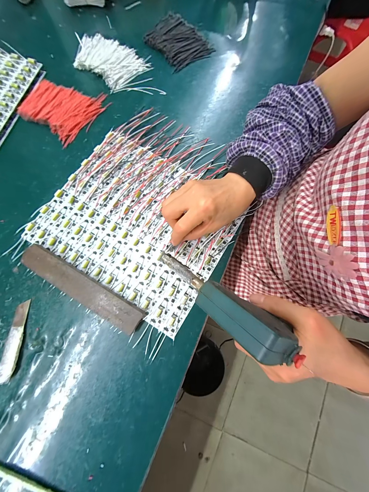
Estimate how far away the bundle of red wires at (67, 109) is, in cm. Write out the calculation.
Opposite edges: (35, 86), (90, 125)
Real size ~ 13.0 cm
Size in the image = sqrt((90 - 35)**2 + (125 - 86)**2) = 67 px
Focal length ~ 180 px
Distance = focal length * real size / size in the image = 180 * 13.0 / 67 = 34.9 cm
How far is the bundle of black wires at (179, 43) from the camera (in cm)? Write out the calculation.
Opposite edges: (165, 16), (206, 57)
Real size ~ 12.4 cm
Size in the image = sqrt((206 - 165)**2 + (57 - 16)**2) = 58 px
Distance = focal length * real size / size in the image = 180 * 12.4 / 58 = 38.5 cm
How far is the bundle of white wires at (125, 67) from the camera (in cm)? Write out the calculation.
Opposite edges: (78, 47), (166, 93)
Real size ~ 20.4 cm
Size in the image = sqrt((166 - 78)**2 + (93 - 47)**2) = 99 px
Distance = focal length * real size / size in the image = 180 * 20.4 / 99 = 37.1 cm
